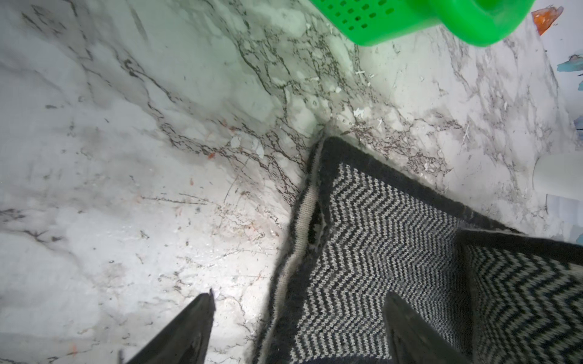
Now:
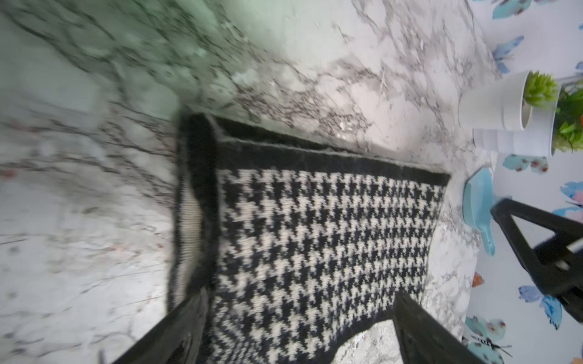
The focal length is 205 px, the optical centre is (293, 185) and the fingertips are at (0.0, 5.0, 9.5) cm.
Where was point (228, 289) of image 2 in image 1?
[320, 287]
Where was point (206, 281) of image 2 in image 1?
[306, 276]
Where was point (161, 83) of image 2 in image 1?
[308, 109]
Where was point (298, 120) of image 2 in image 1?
[392, 154]
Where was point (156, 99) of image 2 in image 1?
[303, 119]
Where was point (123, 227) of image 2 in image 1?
[259, 211]
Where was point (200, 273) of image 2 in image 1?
[301, 266]
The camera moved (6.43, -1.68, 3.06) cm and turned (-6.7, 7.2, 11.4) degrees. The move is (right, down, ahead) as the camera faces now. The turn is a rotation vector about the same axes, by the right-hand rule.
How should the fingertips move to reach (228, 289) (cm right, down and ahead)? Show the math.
Same point in image 1: (320, 287)
Lens distortion: small
Corrected for the turn = (320, 287) rotated by (6.7, -7.2, -11.4) degrees = (310, 253)
Parallax in x = 310 − 228 = 82 px
Pixels from centre = 310 − 293 = 17 px
Depth = (focal length × move right − pixels from centre × move ahead) ÷ parallax = (205 × 6.43 − 17 × 3.06) ÷ 82 = (1318.15 − 52.02) ÷ 82 = 1266.13 ÷ 82 = 15.4 cm
Right of the camera ≈ -5.0 cm
Down from the camera ≈ 7.4 cm
Offset = (right, down, depth) − fingertips = (-5.0, 7.4, 15.4) − (0.0, 5.0, 9.5) = (-5.0, 2.4, 5.9) cm
Between the fingers? no
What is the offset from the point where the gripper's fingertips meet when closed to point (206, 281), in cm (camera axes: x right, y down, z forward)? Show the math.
Same point in image 1: (306, 276)
Lens distortion: small
Corrected for the turn = (306, 276) rotated by (6.7, -7.2, -11.4) degrees = (295, 247)
Parallax in x = 295 − 206 = 89 px
Pixels from centre = 295 − 293 = 2 px
Depth = (focal length × move right − pixels from centre × move ahead) ÷ parallax = (205 × 6.43 − 2 × 3.06) ÷ 89 = (1318.15 − 6.12) ÷ 89 = 1312.03 ÷ 89 = 14.7 cm
Right of the camera ≈ -6.3 cm
Down from the camera ≈ 6.5 cm
Offset = (right, down, depth) − fingertips = (-6.3, 6.5, 14.7) − (0.0, 5.0, 9.5) = (-6.3, 1.5, 5.2) cm
Between the fingers? no
